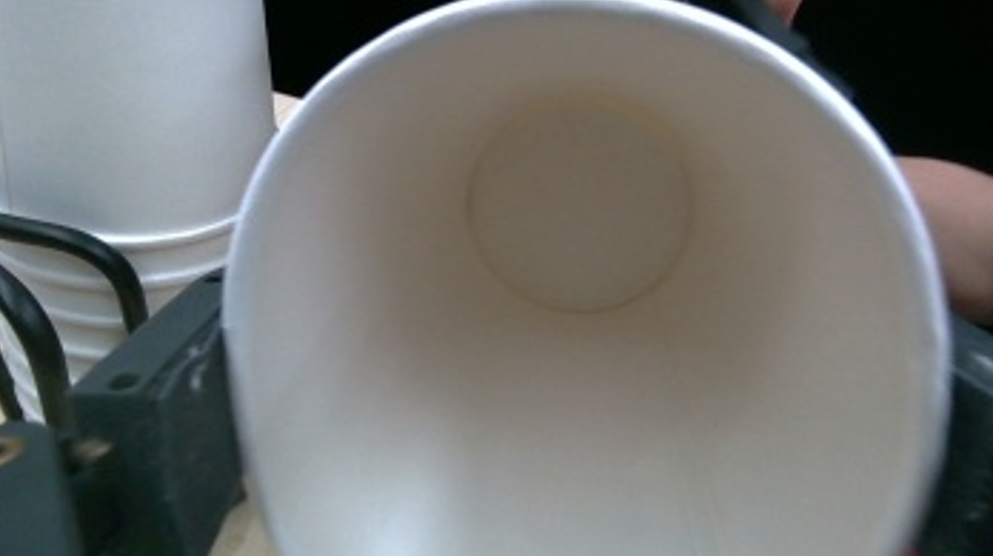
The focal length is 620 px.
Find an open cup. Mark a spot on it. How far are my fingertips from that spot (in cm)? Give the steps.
Where the fingertips would meet: pixel (526, 289), depth: about 11.4 cm
Open cup: pixel (583, 335), depth: about 15.3 cm
Forward = object depth - fingertip depth = 15.3 - 11.4 = 3.9 cm
Right of the fingertips: about 1.7 cm
Down from the fingertips: about 1.4 cm
Straight-line distance = sqrt(forward^2 + right^2 + down^2) = sqrt(3.9^2 + 1.7^2 + 1.4^2) = 4.5 cm
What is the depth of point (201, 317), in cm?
7.6
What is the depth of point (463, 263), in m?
0.151
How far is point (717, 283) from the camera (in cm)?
11.1
